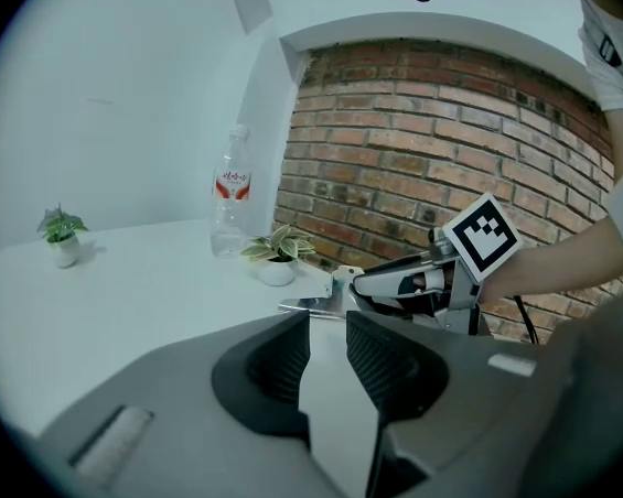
Query: How far is pixel x=336, y=289 from where the picture was taken? [cm] Tell me briefly.
Result: Depth: 23.1 centimetres.
Query: What's the depth of the clip at x=318, y=305 in this frame? [cm] Tell me briefly.
Result: Looks like 20.7 centimetres.
Query: Give the depth of pixel x=446, y=215 relative to the camera. [cm] Answer in a sentence.
Result: That's 32.9 centimetres.
Query: how much farther is pixel x=178, y=227 compared to pixel x=250, y=277
[cm] Tell me briefly.
Result: Looks like 11.8 centimetres.
Query: Along the viewing direction, how far away is pixel x=272, y=216? [cm] Tell me briefly.
Result: Approximately 62.5 centimetres.
